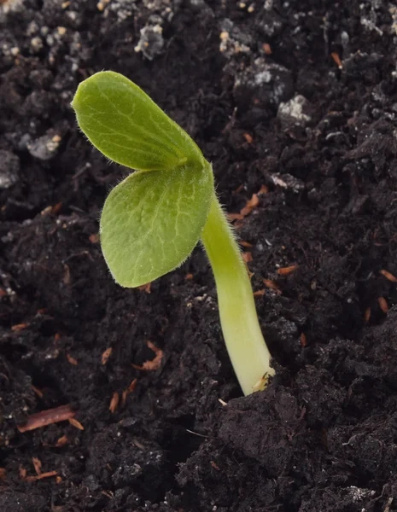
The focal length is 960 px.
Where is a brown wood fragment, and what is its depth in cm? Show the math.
Location: (47, 418)
Opposite edges: (17, 427), (72, 410)
Size in pixels = sqrt((72 - 17)**2 + (427 - 410)**2) = 58 px
Real size ~ 1.2 cm
Depth = focal length * real size / size in pixels = 960 * 1.2 / 58 = 19.9 cm
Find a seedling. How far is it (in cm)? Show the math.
Location: (166, 212)
Opposite edges: (92, 76), (264, 386)
Size in pixels = sqrt((264 - 92)**2 + (386 - 76)**2) = 355 px
Real size ~ 5.9 cm
Depth = focal length * real size / size in pixels = 960 * 5.9 / 355 = 16.0 cm
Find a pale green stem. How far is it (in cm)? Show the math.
Location: (236, 303)
Opposite edges: (213, 195), (256, 390)
Size in pixels = sqrt((256 - 213)**2 + (390 - 195)**2) = 200 px
Real size ~ 3.7 cm
Depth = focal length * real size / size in pixels = 960 * 3.7 / 200 = 17.8 cm
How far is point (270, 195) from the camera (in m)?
0.204
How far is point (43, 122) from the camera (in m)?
0.228
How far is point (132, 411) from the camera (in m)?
0.190
